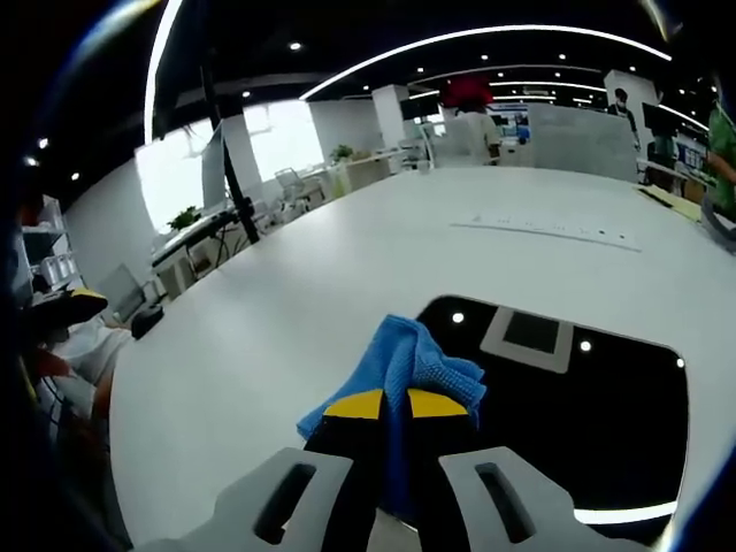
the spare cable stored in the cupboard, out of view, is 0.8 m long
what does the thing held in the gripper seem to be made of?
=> soft woven fabric
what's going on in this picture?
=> a gripper with yellow-tipped jaws is holding a blue cloth over a white table with a shiny black panel on it, in a bright office with a few people around.
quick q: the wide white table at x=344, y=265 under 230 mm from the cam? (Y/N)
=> N
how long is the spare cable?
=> 0.8 m
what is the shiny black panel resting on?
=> the shiny black panel is on the white table.
